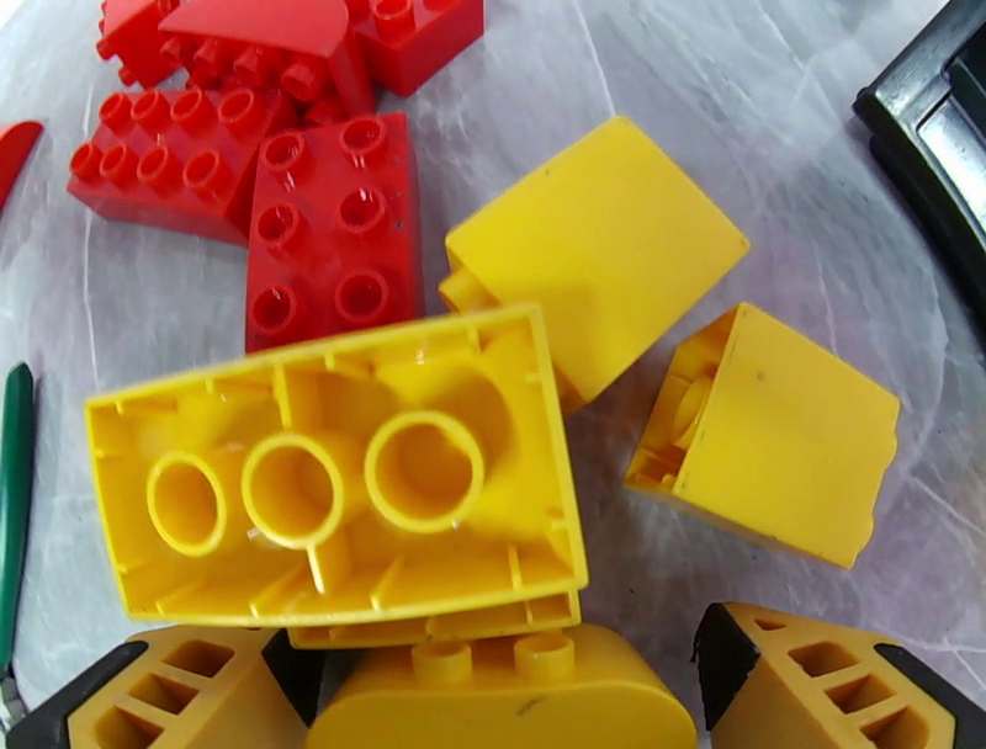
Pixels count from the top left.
In the camera's view, should the gripper head left or right to get from the round-backed yellow brick at <519, 722> to the long yellow brick at <332, 494>?

left

Which side of the frame, right or left, is free of the long yellow brick at <332, 494>?

right

With a dark bar growing down from the image's top, would the round-backed yellow brick at <519, 722> stay uncovered longer than the long yellow brick at <332, 494>?

yes

Which of the round-backed yellow brick at <519, 722> or the long yellow brick at <332, 494> would a wiper moving downward from the image's top border reach sooner?

the long yellow brick

